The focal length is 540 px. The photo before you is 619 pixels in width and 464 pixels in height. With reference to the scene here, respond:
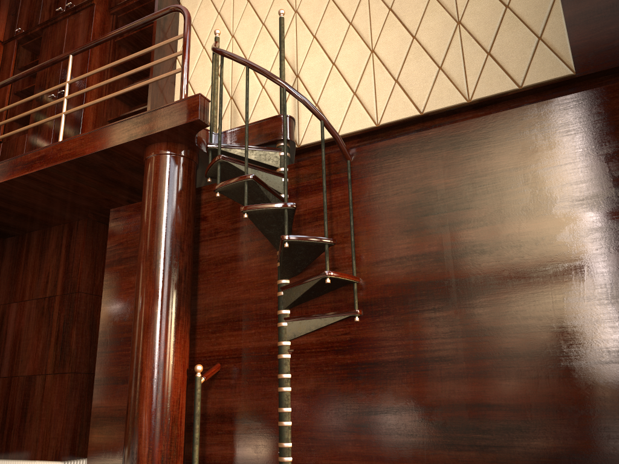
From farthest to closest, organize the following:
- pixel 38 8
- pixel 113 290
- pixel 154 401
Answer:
pixel 38 8 > pixel 113 290 > pixel 154 401

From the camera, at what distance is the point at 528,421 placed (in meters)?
2.22

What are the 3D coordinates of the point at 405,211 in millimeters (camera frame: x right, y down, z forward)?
(490, -103, 2724)

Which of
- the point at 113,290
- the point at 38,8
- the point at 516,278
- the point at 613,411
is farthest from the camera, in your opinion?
the point at 38,8

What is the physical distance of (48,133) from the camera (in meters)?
4.59

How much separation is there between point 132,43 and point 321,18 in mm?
1881

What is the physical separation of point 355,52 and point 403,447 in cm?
267

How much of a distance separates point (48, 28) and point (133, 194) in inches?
91.1

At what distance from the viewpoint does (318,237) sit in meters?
2.62

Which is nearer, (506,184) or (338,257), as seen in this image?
(506,184)

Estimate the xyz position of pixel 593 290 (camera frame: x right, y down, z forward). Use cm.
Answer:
(118, 24, 224)

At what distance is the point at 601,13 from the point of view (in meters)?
3.12

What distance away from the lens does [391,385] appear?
8.29 feet

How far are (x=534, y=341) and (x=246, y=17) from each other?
346cm

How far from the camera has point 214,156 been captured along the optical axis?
10.5ft

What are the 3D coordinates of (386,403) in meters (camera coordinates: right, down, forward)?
(0.36, 0.81, 2.52)

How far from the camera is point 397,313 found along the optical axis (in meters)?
2.61

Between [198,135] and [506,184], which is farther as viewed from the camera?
[198,135]

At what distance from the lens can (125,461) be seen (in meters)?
2.67

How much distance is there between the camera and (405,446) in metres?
2.43

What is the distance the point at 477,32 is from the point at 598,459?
254 cm

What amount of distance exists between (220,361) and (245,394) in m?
0.25

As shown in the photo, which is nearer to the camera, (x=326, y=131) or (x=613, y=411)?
(x=613, y=411)
